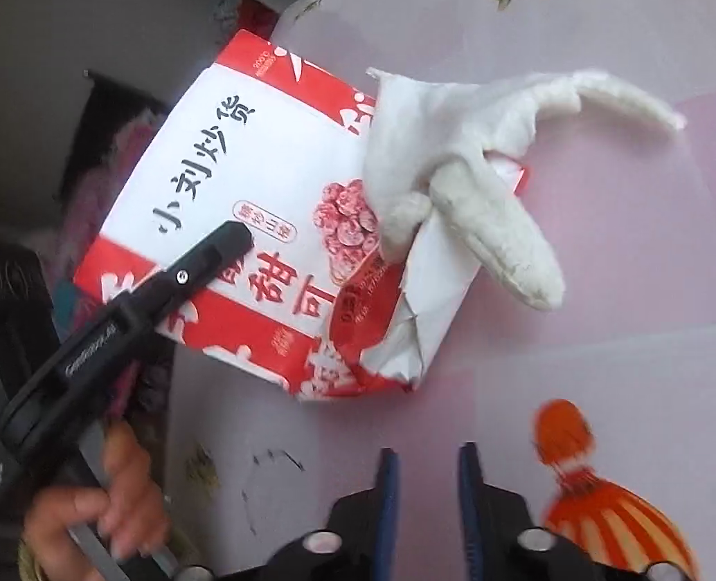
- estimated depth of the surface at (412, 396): 7.1 inches.
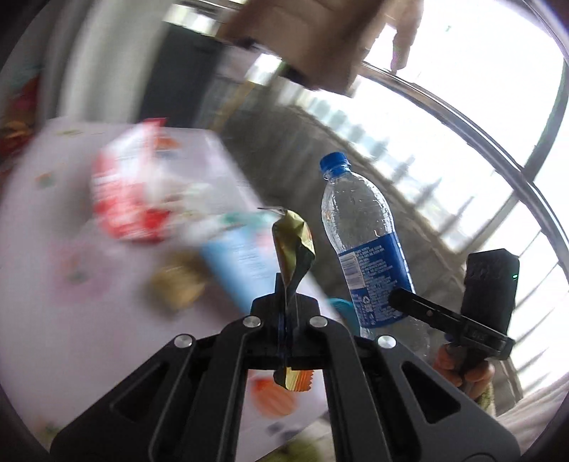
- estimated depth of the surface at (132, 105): 25.6 inches.
